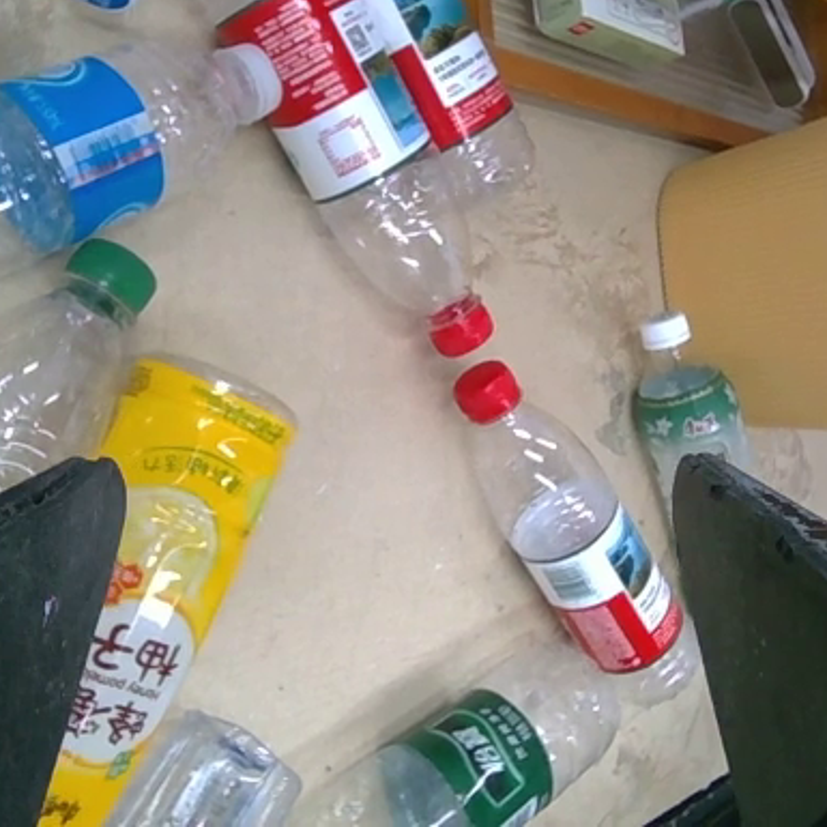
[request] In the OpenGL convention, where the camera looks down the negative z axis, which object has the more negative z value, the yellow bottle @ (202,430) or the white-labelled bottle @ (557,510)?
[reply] The white-labelled bottle.
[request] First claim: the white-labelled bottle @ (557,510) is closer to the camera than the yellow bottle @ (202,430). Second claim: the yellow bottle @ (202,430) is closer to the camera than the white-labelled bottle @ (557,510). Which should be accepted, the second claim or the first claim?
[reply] The second claim.
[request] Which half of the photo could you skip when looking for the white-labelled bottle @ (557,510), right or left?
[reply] Left.
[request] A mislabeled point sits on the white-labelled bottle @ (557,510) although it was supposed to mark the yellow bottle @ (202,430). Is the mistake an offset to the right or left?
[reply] Right.
